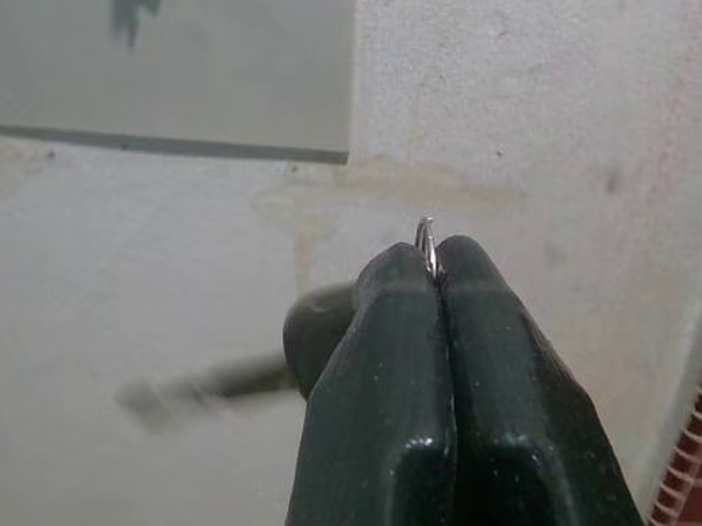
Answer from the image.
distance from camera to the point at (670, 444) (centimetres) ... 43.8
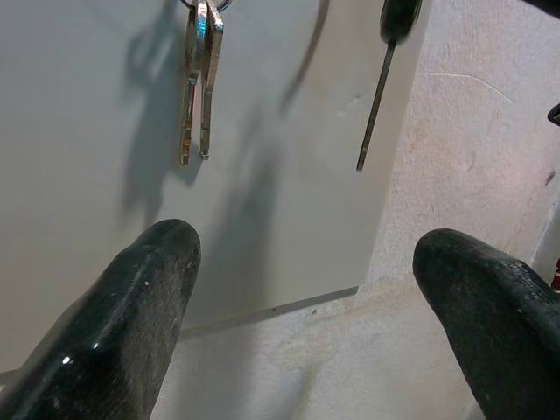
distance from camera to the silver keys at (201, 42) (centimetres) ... 11.2
